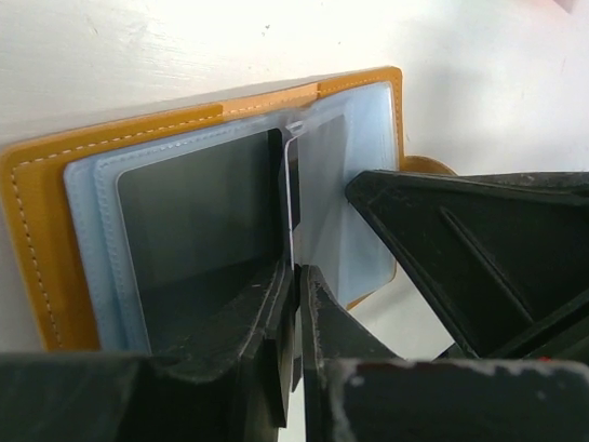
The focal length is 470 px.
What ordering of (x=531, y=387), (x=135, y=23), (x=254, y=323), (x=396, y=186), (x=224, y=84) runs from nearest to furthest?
(x=531, y=387) → (x=254, y=323) → (x=135, y=23) → (x=224, y=84) → (x=396, y=186)

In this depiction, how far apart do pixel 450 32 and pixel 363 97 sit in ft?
0.262

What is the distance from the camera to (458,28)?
0.233 meters

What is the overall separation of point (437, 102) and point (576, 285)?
12.3cm

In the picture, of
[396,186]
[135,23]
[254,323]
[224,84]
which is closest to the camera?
[254,323]

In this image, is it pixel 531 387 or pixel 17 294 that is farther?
pixel 17 294

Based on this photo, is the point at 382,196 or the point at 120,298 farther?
the point at 382,196

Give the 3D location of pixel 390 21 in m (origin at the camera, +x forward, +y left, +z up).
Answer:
(0.189, -0.039, 0.081)

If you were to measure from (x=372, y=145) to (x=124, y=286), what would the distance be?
0.115m

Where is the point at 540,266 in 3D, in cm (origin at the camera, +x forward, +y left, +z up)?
(14.9, -8.0, -1.5)

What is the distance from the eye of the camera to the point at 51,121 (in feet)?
0.343

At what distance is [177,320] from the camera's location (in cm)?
13.8

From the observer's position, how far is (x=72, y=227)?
4.38 inches

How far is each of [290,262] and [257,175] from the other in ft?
0.095

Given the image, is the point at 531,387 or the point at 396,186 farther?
the point at 396,186

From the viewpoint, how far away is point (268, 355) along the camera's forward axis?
96 mm

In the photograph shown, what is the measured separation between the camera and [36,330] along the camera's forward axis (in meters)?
0.114

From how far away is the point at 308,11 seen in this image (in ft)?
0.505

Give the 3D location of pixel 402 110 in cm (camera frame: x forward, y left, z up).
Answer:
(21.2, -4.9, 5.0)

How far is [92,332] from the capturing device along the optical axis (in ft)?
0.397

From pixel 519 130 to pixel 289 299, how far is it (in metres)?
0.289

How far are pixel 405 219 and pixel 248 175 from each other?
61 mm

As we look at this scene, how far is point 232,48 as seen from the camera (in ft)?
0.443
